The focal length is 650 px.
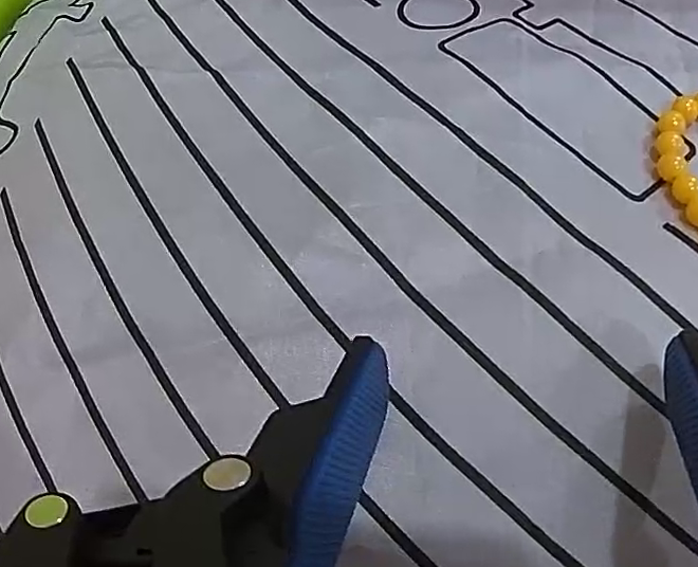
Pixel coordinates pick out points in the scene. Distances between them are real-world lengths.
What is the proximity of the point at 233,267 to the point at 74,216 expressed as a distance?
52 mm

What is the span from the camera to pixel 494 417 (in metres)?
0.126

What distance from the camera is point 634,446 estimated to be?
0.385 ft

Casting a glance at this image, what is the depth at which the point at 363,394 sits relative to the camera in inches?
4.39

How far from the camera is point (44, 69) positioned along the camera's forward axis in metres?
0.200

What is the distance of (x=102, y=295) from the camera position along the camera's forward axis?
0.153 metres

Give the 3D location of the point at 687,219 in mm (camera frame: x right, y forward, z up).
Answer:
(80, 139, 14)

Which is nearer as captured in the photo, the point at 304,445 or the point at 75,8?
the point at 304,445

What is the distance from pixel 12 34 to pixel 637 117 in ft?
0.758

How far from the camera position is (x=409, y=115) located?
16.9 cm

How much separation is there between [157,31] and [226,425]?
139 mm

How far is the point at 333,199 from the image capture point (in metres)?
0.158

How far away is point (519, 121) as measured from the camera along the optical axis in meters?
0.163

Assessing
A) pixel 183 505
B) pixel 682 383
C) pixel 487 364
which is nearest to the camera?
pixel 183 505

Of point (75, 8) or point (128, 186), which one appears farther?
point (75, 8)

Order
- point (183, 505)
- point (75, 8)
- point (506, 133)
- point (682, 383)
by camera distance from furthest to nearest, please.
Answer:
point (75, 8) > point (506, 133) > point (682, 383) > point (183, 505)

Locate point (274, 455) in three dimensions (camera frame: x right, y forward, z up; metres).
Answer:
(-0.012, 0.092, -0.025)

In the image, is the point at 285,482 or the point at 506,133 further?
the point at 506,133

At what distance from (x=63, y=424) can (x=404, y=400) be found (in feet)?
0.255

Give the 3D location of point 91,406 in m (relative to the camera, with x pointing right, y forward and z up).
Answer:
(-0.060, 0.139, -0.029)

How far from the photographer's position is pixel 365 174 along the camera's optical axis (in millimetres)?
161

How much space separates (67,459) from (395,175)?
0.343 feet
